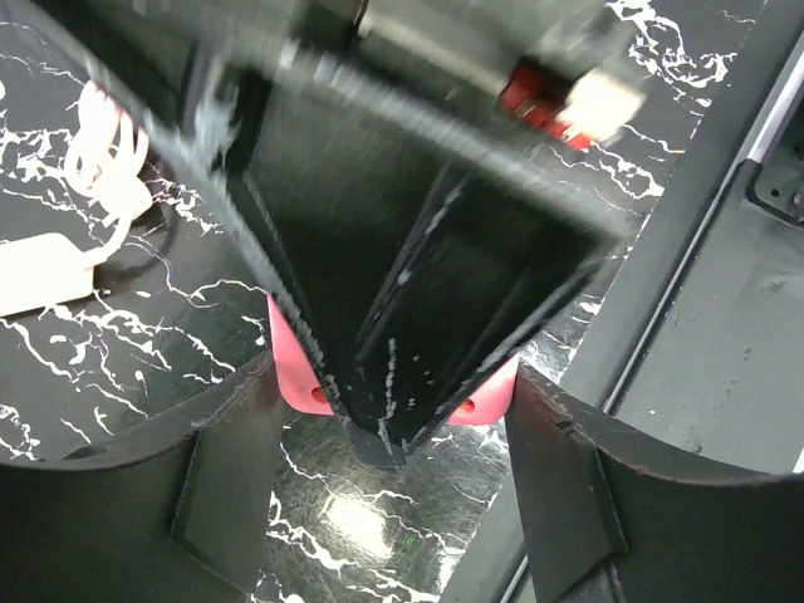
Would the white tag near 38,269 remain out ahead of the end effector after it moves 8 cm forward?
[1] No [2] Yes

2

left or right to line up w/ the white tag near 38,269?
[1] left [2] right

1

